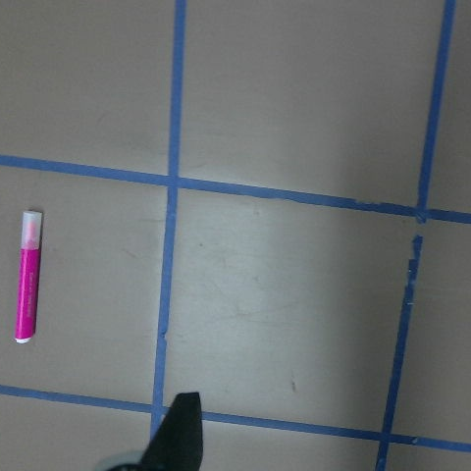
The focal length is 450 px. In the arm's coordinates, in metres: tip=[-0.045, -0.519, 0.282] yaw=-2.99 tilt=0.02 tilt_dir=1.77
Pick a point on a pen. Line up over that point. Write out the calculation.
Pen: at (28, 277)
Going straight down, the gripper lands at: (316, 257)
Offset right in the picture ≈ -0.282 m
Offset up in the picture ≈ -0.013 m
Picture right, in the arm's axes = (cos(yaw), sin(yaw)) = (cos(-2.99), sin(-2.99)) = (-0.989, -0.151)
Picture up, in the arm's axes = (-sin(yaw), cos(yaw)) = (0.151, -0.989)
Move = offset right × picture right + offset up × picture up = -0.282 × (-0.989, -0.151) + (-0.013) × (0.151, -0.989) = (0.277, 0.055) m
New position = tip + move = (-0.045, -0.519) + (0.277, 0.055) = (0.232, -0.464) m
Distance to move = √(0.277² + 0.055²) = 0.282 m
Lined up already (within 0.02 m)? 0.282 ≥ 0.02, so no
